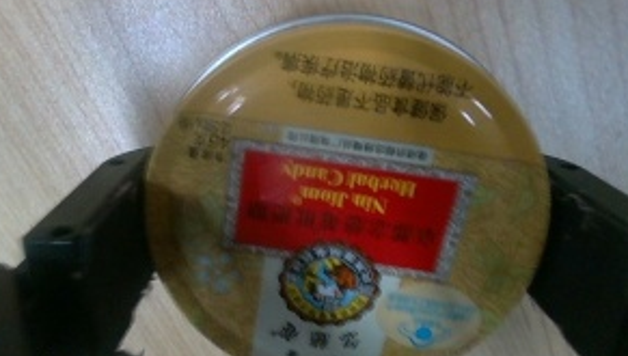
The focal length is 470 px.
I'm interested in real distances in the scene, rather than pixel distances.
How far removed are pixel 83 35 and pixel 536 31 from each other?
0.299 feet

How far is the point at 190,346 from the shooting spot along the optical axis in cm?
12.3

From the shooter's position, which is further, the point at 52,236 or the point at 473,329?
the point at 473,329

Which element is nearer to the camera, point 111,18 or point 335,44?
point 335,44

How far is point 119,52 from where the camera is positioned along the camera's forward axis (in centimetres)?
9.4

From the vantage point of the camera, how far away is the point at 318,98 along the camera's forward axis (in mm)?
70

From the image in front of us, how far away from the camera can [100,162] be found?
10.3cm

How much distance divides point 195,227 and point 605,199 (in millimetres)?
65

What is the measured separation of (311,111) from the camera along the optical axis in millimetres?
71

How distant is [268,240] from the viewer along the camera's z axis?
79mm

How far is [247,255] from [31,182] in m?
0.06

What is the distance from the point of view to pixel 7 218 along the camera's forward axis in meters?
0.11

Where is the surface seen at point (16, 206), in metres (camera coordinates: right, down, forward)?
(-0.071, 0.007, 0.107)

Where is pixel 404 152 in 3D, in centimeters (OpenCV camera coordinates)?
(1.4, -0.4, 7.3)

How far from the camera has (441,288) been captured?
81 mm

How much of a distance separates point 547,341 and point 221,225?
0.09 m

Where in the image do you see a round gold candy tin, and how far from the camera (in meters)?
[348,199], 0.076 meters
